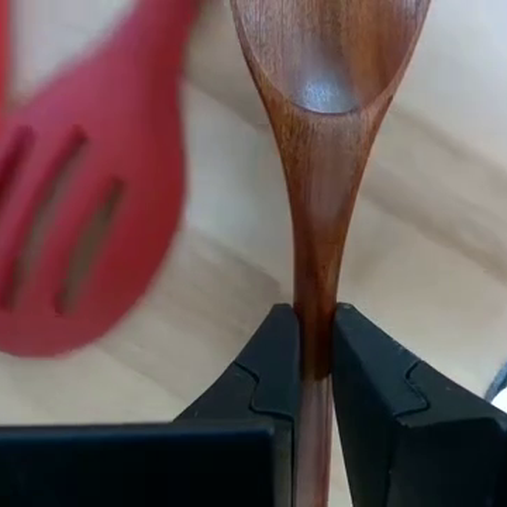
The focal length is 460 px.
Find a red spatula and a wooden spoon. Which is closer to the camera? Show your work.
Red spatula: at (75, 197), depth ≈ 11.0 cm
Wooden spoon: at (328, 48), depth ≈ 8.8 cm
Comparison: 8.8 < 11.0
Closer: wooden spoon
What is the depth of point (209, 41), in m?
0.118
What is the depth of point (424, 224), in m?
0.124
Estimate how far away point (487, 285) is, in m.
0.126
